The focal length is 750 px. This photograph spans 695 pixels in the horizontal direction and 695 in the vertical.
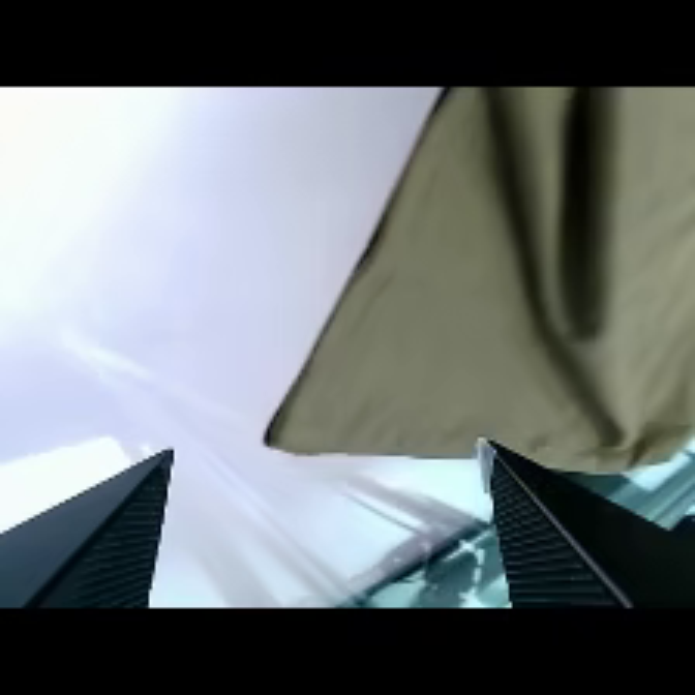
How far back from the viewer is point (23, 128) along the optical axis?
150 millimetres

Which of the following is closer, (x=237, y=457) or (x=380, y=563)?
(x=237, y=457)

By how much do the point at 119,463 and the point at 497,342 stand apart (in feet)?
0.587

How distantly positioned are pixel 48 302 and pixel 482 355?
0.197 m

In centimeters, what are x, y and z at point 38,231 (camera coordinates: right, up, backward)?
(-6.3, 2.8, -16.4)

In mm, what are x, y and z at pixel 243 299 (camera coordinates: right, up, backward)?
(-23, 17, -209)

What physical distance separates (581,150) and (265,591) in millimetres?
211

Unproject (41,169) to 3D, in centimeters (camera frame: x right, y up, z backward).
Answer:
(-6.0, 4.0, -15.7)

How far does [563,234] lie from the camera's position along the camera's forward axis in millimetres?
309

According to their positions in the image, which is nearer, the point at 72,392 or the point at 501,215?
the point at 72,392

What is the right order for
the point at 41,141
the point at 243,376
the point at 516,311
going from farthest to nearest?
the point at 516,311
the point at 243,376
the point at 41,141

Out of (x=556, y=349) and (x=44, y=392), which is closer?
(x=44, y=392)

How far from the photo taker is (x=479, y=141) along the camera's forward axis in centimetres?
24.4

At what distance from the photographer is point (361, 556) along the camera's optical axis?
1.099ft

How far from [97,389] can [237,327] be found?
1.68 inches

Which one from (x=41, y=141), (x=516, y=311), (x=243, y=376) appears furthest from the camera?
(x=516, y=311)

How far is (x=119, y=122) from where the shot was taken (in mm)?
162

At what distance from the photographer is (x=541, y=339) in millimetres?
349

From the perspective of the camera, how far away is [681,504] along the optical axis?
0.748 meters

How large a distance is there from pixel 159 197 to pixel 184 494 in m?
0.099

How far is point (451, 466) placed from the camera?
0.352m

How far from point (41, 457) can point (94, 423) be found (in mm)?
16

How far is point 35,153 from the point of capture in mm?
155
